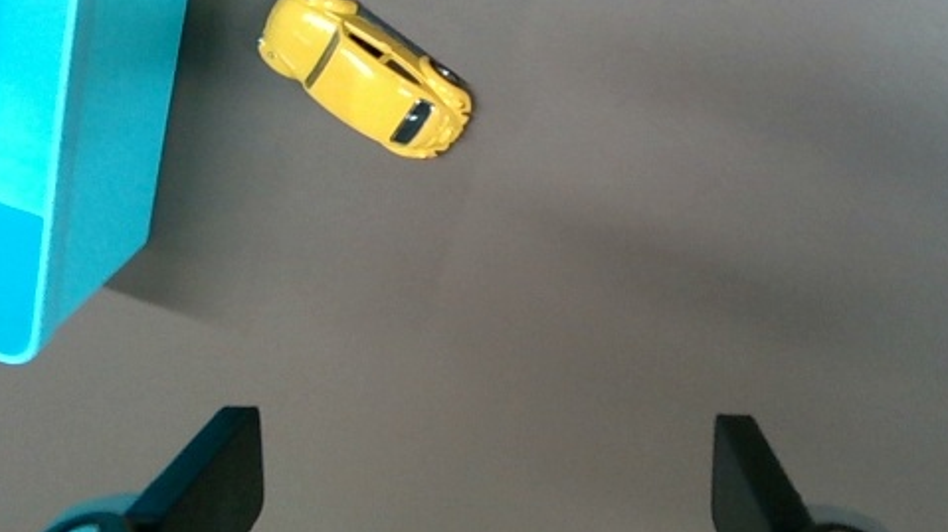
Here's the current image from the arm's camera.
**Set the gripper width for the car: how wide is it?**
5.1 centimetres

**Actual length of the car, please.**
10.5 centimetres

